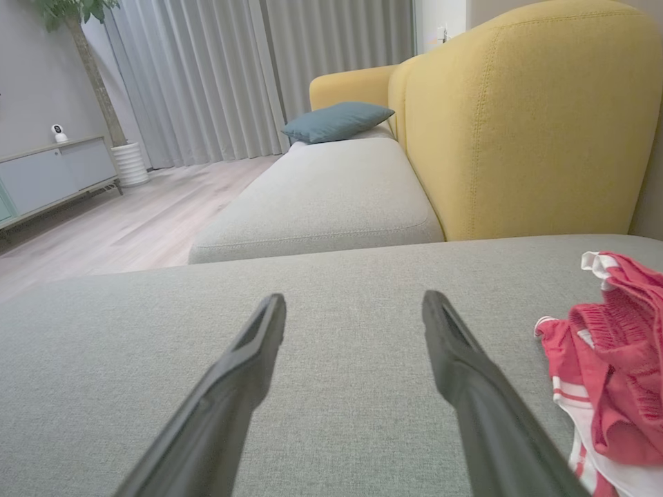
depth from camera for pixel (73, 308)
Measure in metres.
0.479 m
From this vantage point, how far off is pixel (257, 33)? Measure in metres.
3.452 m
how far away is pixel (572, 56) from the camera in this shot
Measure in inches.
18.9 in
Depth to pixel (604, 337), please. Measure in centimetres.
21.1 cm
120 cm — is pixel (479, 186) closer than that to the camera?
yes
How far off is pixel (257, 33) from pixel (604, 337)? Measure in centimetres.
397.8 cm
